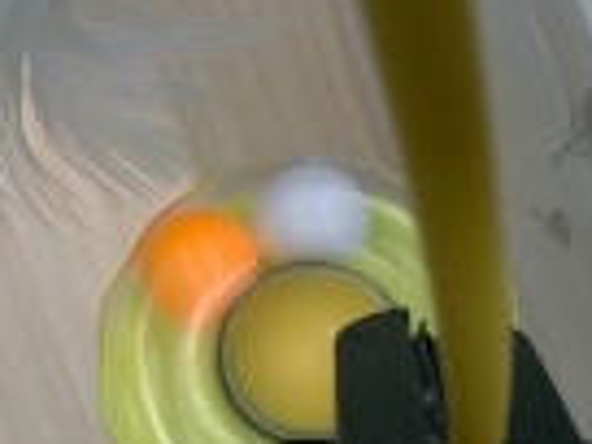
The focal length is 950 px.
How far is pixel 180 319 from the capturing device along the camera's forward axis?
17.0 cm

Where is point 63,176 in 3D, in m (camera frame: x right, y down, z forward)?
(-0.097, -0.018, 0.409)

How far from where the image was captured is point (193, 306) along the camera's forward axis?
171 mm

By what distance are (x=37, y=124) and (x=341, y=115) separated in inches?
5.11

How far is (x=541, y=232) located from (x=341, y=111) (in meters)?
0.165

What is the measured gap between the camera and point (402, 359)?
106 mm

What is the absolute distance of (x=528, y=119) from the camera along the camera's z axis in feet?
0.876

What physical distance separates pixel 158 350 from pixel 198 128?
25.6 cm

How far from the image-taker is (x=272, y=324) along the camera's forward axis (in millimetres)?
170

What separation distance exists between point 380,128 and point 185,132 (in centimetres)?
8.6

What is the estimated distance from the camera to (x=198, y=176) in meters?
0.414

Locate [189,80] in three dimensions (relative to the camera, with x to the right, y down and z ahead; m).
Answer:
(-0.045, -0.060, 0.420)

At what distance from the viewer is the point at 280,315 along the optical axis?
0.559 feet

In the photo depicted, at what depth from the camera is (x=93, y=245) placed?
40.5 centimetres
